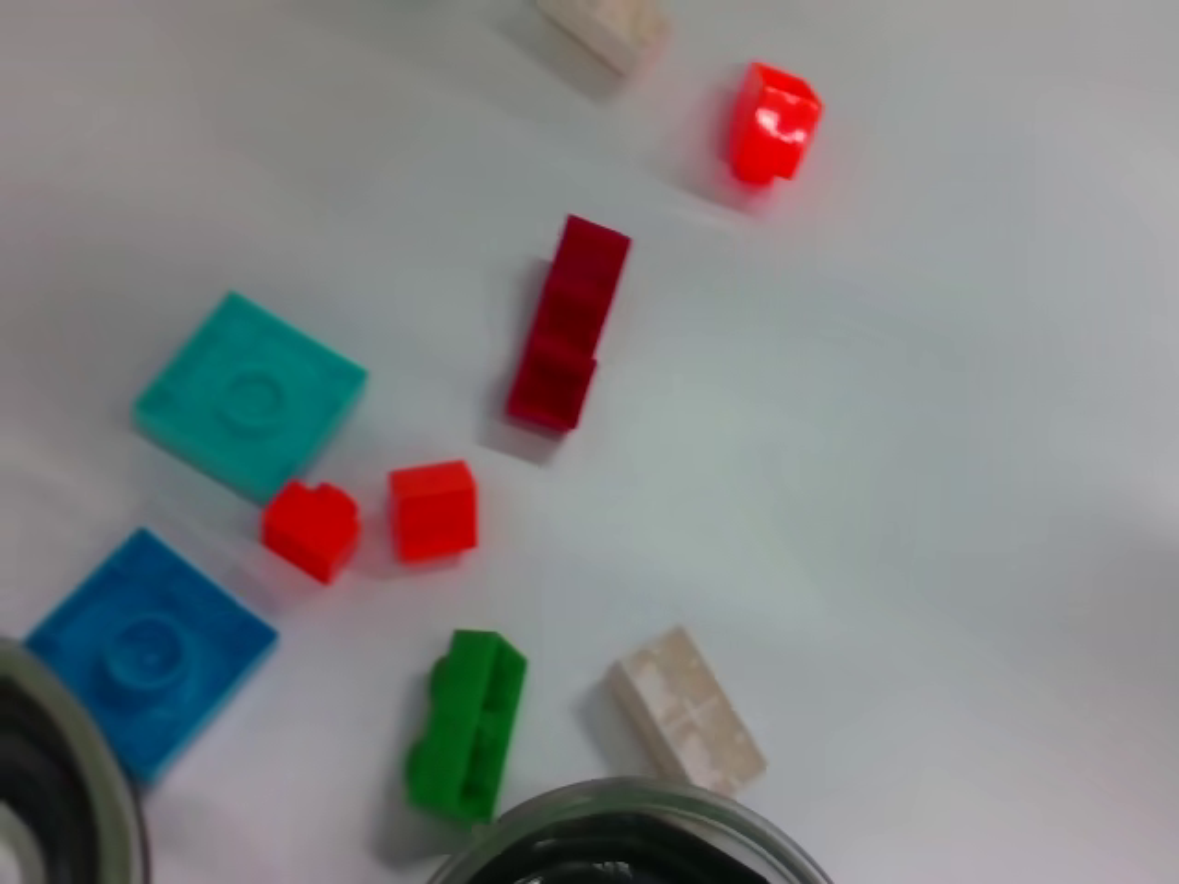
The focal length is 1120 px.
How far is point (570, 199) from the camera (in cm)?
27.0
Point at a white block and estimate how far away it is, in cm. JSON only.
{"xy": [688, 709], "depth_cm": 21.6}
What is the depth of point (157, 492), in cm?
21.9
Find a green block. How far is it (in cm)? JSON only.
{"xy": [466, 722], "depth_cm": 20.5}
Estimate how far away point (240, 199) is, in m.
0.248
